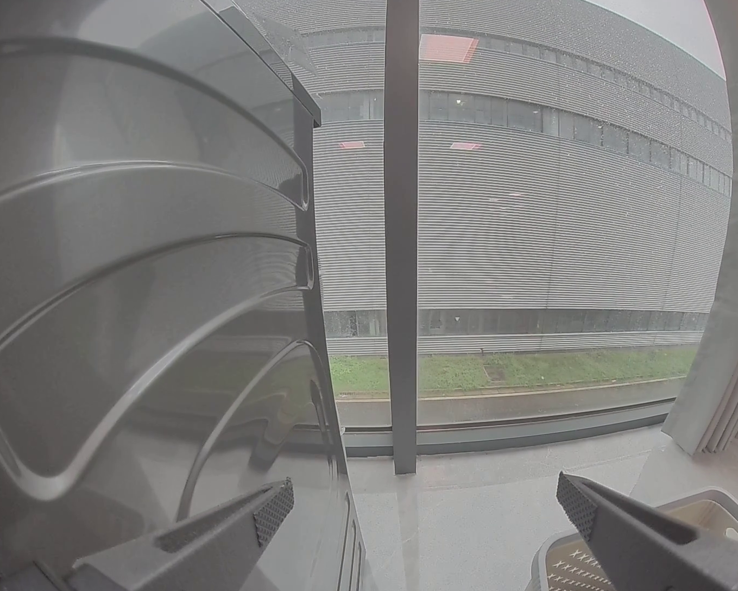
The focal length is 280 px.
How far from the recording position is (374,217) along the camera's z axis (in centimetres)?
69.0

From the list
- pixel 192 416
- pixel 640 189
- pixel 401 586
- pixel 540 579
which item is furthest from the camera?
pixel 640 189

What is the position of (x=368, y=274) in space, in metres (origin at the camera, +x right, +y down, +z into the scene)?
(-0.002, -0.052, 0.725)

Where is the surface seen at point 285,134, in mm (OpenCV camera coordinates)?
(-78, -147, 244)

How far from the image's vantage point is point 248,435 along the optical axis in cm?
16.6

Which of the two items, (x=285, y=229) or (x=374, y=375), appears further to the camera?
(x=374, y=375)

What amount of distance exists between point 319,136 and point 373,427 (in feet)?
2.770

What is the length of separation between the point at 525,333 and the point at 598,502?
0.809 meters

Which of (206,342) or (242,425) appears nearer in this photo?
(206,342)

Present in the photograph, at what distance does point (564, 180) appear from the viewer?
0.644 metres

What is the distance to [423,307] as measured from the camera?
77.2 cm

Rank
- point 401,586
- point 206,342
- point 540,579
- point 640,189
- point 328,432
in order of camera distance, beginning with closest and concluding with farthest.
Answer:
point 206,342 < point 540,579 < point 328,432 < point 401,586 < point 640,189

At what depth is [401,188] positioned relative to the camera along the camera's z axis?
55.9 cm

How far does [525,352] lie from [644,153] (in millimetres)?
751

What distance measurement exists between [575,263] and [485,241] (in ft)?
0.958

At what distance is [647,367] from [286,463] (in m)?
1.238

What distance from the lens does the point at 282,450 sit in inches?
8.19

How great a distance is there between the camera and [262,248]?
0.211m

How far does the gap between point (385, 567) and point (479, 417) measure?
21.89 inches

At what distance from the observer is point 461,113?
64.6 cm

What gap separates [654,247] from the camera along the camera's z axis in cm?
63.6

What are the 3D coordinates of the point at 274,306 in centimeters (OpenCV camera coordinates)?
(-7.6, 0.8, 22.7)

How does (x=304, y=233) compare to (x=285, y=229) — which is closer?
(x=285, y=229)
